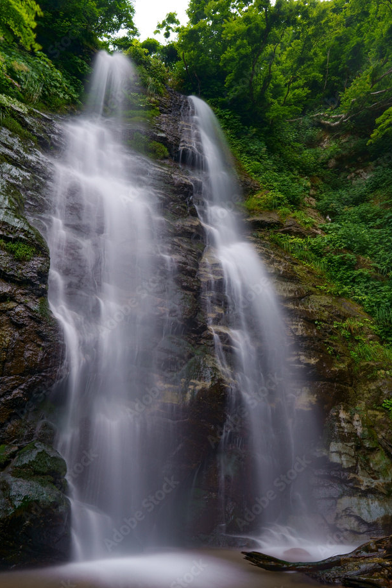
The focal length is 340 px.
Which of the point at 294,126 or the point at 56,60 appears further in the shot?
the point at 294,126

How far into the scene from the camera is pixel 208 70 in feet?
58.9

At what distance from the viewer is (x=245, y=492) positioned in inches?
230

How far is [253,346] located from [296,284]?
2.26 meters

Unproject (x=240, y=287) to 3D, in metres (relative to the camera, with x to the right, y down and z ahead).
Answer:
(1.09, -0.15, 8.33)

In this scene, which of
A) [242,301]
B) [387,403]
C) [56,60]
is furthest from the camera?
[56,60]

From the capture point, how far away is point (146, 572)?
383cm

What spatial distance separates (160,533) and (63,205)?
22.7 feet

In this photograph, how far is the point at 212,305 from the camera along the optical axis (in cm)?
767

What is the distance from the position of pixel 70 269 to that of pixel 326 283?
6534 mm

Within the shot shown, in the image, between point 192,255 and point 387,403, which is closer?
point 387,403

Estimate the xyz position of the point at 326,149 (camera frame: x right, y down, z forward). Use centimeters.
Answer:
(580, -638, 1518)

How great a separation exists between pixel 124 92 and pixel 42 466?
14822 millimetres

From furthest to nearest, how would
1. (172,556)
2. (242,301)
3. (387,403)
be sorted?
1. (242,301)
2. (387,403)
3. (172,556)

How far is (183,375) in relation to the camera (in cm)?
621

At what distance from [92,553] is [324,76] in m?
21.4

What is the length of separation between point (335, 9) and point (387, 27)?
30.9 feet

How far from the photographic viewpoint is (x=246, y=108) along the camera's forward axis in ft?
54.3

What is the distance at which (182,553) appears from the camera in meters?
4.74

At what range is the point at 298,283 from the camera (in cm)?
859

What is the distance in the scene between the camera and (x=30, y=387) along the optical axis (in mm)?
4520

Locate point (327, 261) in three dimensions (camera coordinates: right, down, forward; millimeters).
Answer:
(3910, -957, 10090)

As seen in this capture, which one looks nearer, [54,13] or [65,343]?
[65,343]
